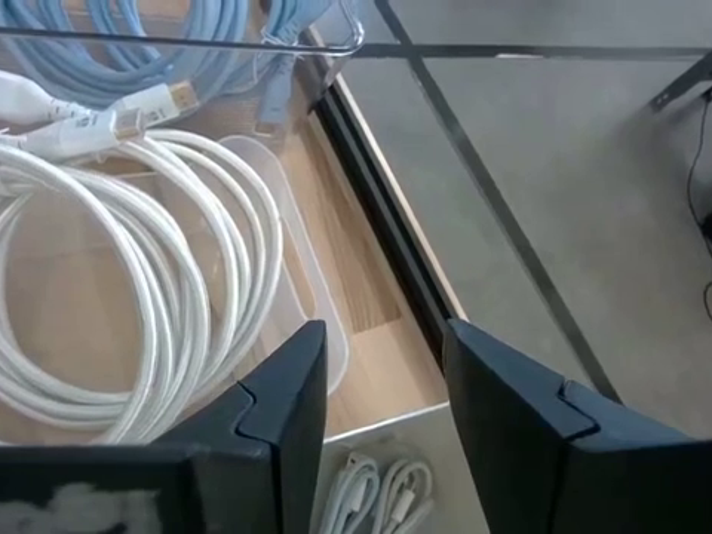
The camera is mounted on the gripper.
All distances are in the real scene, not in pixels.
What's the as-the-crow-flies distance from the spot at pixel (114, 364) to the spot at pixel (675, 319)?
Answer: Roughly 2.09 meters
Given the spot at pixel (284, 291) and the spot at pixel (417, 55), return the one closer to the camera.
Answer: The spot at pixel (284, 291)
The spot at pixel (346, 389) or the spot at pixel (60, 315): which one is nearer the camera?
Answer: The spot at pixel (60, 315)
